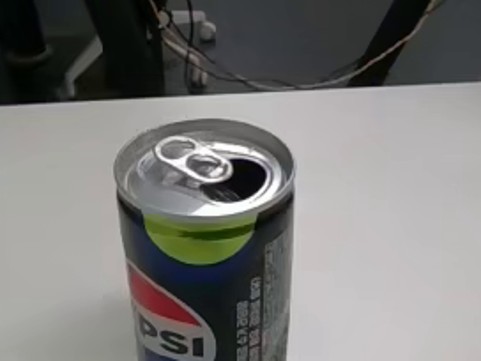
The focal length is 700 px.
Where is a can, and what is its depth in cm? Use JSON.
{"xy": [207, 230], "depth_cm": 18.4}
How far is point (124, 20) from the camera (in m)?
0.64
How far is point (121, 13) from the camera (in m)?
0.63
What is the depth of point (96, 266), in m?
0.31
